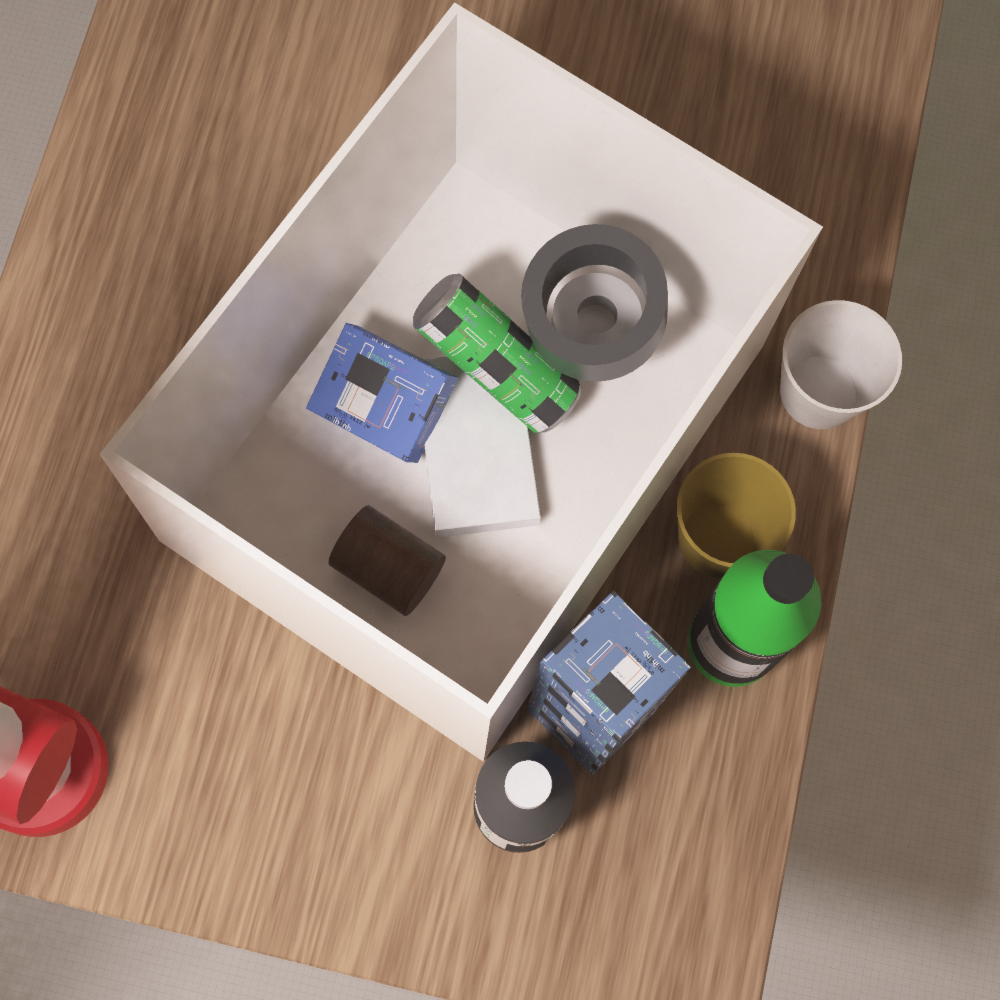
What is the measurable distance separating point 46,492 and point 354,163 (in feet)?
1.187

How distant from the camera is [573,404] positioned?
4.040 feet

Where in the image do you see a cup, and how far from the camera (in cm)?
[837,363], 129.4 cm

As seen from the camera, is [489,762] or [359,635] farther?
[489,762]

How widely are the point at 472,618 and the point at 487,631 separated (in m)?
0.015

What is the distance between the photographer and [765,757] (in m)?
1.210

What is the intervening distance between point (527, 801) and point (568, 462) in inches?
12.51

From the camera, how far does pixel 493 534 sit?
124.8 centimetres

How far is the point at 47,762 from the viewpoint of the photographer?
104.9cm

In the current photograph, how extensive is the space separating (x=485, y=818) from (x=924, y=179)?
1.489m

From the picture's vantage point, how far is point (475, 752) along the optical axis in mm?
1183

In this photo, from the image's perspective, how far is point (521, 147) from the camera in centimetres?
124.1

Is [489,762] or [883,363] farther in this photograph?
[883,363]

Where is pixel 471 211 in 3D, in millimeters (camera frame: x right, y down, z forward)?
(-23, -235, 1322)

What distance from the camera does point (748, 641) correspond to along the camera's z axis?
3.534 feet

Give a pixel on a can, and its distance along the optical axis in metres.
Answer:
(495, 353), 1.203 metres

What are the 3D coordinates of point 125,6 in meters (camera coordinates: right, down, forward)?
(-0.316, -0.417, 1.369)

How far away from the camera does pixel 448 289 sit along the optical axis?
1.190m

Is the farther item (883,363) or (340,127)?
(340,127)
